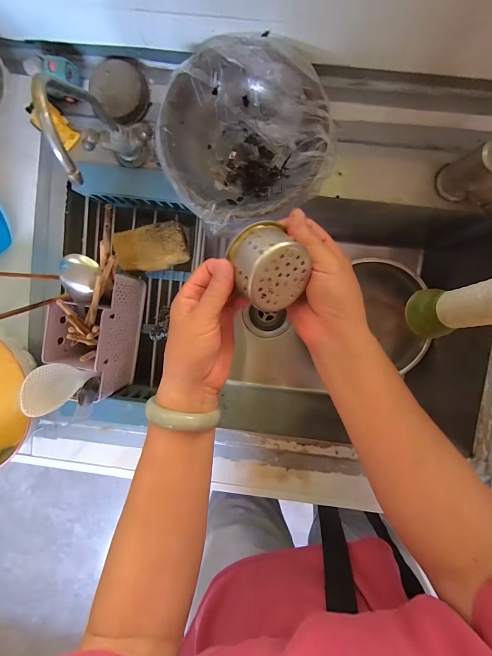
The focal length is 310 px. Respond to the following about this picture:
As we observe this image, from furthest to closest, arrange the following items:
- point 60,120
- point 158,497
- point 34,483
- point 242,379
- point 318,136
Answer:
point 34,483
point 242,379
point 60,120
point 318,136
point 158,497

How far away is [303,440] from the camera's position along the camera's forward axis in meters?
0.458

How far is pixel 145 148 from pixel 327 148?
0.809 feet

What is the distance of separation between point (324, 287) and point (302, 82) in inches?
10.76

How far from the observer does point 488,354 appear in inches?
17.24

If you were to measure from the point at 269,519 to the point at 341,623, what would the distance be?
13.41 inches

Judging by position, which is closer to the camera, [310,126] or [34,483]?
[310,126]

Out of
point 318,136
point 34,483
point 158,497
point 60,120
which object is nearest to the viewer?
point 158,497

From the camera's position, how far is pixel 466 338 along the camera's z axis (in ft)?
1.558

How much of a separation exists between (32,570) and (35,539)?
14.1cm

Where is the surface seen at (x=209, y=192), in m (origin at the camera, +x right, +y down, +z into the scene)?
(-0.047, -0.174, 0.395)

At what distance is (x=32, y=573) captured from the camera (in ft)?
4.042

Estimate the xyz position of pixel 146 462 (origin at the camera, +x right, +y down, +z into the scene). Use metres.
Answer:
(-0.089, 0.120, 0.275)

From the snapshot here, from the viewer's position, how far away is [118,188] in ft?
1.473

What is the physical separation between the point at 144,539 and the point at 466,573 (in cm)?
26.2

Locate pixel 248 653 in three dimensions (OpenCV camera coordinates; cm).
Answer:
(0.2, 24.8, 23.4)

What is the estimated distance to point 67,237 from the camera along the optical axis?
0.458 m

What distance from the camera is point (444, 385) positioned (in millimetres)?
503

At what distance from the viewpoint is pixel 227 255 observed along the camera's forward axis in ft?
0.862

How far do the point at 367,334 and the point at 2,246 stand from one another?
49.8 cm

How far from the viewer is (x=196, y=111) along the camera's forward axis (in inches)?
16.04

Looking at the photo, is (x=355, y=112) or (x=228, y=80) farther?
(x=355, y=112)

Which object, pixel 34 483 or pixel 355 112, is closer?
pixel 355 112
